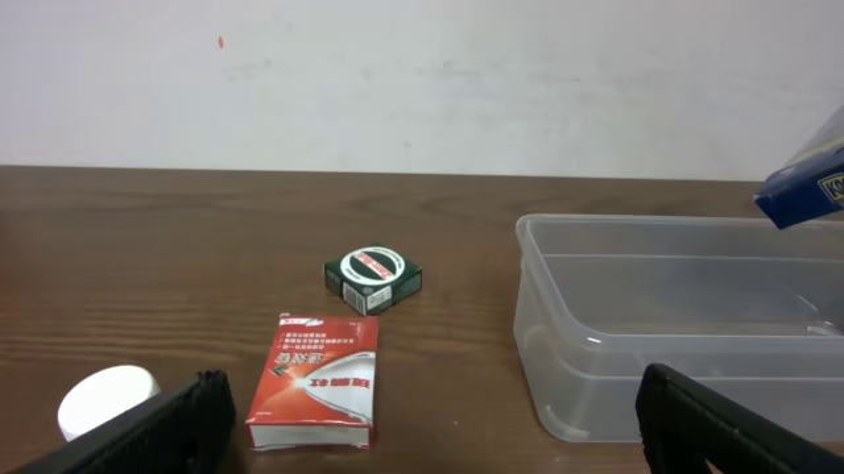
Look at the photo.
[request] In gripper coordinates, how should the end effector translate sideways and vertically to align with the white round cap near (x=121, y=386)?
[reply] 12cm left; 5cm down
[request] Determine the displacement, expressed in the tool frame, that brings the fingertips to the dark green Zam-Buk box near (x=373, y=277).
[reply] 4cm left; 12cm down; 24cm forward
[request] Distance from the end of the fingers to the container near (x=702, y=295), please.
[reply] 34cm
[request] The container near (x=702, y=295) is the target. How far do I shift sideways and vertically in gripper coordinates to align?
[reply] 23cm right; 12cm down
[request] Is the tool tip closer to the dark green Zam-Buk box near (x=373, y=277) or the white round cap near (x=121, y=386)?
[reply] The white round cap
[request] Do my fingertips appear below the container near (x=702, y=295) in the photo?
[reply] Yes
